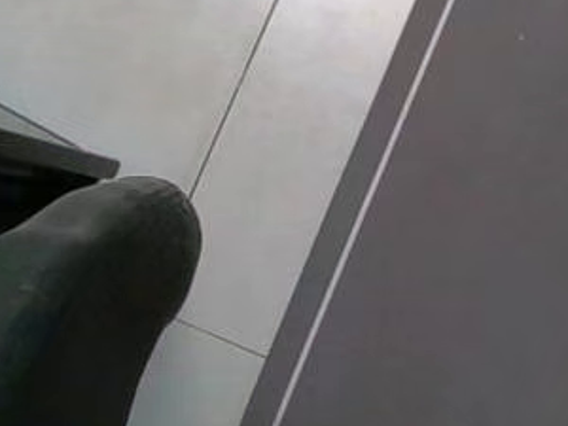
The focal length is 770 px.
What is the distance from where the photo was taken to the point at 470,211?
65.5cm

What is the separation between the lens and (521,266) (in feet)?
2.136

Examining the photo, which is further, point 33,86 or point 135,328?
point 33,86

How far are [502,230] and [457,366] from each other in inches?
4.86

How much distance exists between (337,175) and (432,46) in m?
0.143

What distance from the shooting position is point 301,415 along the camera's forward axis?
664 mm

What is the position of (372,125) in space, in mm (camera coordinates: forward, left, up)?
(662, -78, 76)

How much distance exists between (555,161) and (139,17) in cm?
38.7

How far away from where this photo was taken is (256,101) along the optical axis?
0.668 meters

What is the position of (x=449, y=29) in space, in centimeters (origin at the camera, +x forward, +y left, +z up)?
(66.3, -14.8, 16.4)

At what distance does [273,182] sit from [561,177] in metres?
0.252

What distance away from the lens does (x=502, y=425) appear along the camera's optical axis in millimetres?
649

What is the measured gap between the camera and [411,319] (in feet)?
2.154

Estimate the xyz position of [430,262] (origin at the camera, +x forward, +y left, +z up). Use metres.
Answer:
(0.657, -0.128, -0.042)

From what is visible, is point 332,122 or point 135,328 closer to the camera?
point 135,328

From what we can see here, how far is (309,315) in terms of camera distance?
663 mm

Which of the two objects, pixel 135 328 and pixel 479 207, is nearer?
pixel 135 328

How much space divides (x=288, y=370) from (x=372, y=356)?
72 millimetres

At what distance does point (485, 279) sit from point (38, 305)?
0.618m

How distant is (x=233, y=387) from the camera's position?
2.210 ft

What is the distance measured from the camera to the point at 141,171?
67.3 cm
